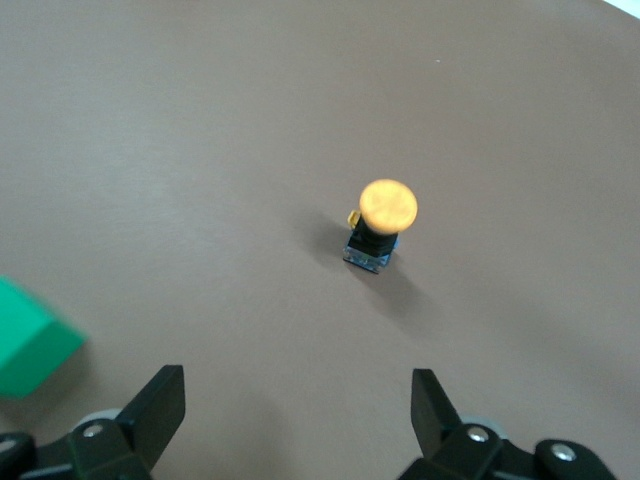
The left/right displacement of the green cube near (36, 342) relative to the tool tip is 14.9 cm to the left.
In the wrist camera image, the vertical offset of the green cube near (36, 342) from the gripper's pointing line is 0.3 cm up.
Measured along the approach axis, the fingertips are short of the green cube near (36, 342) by 5.0 cm.
